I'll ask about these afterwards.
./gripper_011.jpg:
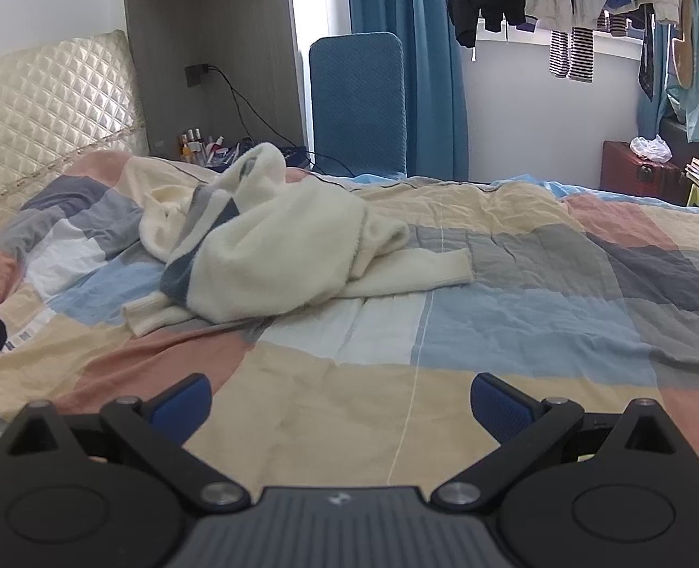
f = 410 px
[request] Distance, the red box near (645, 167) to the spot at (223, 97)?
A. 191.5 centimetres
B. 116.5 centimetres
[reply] A
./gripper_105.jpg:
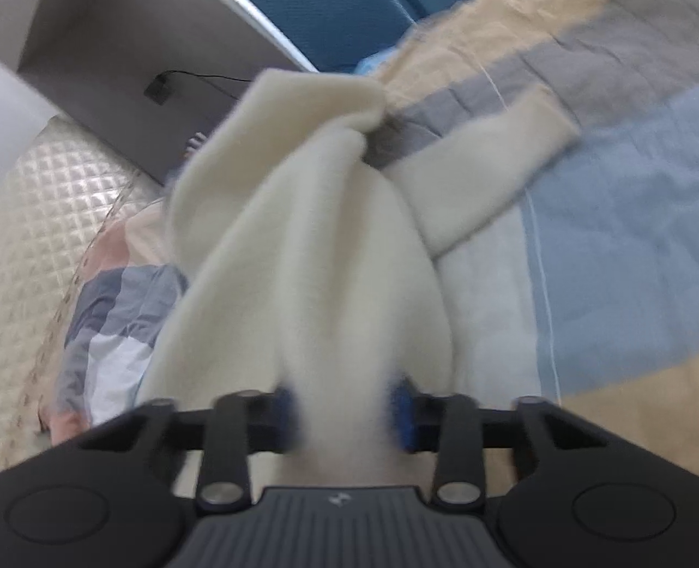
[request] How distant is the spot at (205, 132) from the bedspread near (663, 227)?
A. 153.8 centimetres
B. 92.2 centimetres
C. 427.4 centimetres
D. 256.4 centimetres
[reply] A
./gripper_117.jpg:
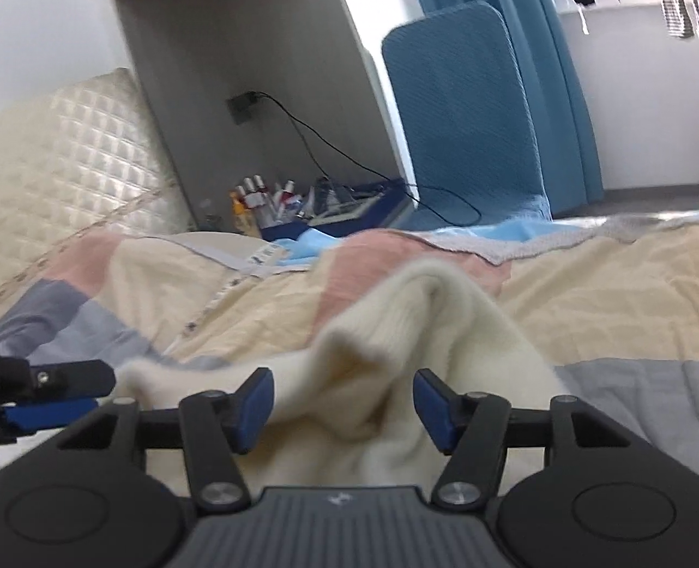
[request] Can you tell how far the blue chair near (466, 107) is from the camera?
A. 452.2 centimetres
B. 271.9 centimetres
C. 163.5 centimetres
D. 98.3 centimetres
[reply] D
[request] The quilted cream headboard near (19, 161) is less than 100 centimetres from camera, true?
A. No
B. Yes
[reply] B
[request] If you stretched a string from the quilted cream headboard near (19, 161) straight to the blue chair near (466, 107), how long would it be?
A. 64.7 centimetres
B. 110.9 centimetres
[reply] B
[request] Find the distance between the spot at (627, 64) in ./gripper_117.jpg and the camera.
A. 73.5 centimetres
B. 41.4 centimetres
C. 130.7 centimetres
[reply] C
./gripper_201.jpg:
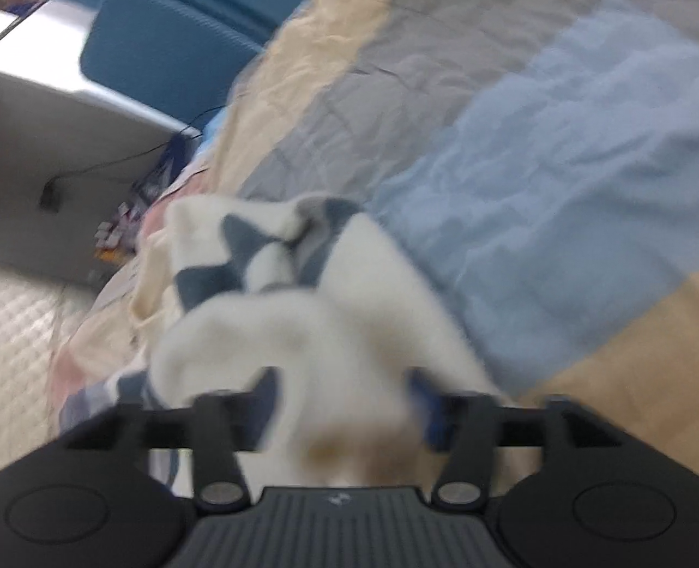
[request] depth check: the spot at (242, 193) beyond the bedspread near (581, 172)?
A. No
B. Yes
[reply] B
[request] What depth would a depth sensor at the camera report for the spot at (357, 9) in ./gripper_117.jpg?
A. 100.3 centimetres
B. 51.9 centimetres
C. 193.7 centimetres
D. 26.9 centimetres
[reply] A
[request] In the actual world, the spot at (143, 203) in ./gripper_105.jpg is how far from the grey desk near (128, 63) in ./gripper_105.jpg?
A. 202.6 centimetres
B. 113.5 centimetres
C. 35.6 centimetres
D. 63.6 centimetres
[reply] D
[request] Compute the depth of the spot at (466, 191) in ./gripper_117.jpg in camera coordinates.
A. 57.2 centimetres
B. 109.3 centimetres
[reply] B
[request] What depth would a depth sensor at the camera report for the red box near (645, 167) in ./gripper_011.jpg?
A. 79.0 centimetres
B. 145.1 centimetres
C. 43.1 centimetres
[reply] B
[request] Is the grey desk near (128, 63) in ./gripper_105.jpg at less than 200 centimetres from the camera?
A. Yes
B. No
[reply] A
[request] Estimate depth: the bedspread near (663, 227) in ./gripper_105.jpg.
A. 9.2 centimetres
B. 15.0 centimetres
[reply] B
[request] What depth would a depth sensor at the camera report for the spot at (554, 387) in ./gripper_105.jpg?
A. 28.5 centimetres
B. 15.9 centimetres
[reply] B
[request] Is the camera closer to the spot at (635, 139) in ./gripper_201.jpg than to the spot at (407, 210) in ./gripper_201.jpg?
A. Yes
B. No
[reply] A
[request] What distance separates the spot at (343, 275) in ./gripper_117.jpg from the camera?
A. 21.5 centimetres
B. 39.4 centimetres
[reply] B
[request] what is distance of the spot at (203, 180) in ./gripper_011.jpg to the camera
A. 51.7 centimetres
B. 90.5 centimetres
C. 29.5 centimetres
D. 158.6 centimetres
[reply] B
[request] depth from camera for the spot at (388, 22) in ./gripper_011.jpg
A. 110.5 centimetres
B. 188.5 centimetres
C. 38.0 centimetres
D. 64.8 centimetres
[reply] B
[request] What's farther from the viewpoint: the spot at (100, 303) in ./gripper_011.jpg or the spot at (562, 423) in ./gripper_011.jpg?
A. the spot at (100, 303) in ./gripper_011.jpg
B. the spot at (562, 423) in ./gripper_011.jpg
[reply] A
